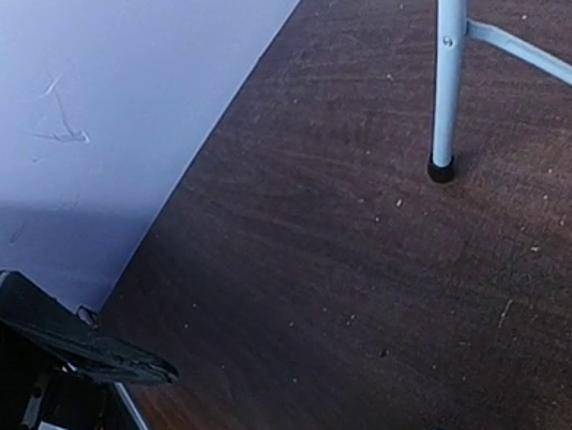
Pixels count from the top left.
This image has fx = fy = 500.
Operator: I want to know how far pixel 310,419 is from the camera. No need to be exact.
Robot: Approximately 328 mm.
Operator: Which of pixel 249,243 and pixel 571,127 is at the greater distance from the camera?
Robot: Pixel 249,243.
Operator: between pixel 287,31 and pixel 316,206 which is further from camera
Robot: Pixel 287,31.
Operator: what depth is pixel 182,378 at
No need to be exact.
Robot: Approximately 446 mm.
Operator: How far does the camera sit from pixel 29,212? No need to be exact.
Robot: Approximately 616 mm.
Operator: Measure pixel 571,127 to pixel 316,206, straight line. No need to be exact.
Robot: Approximately 227 mm.
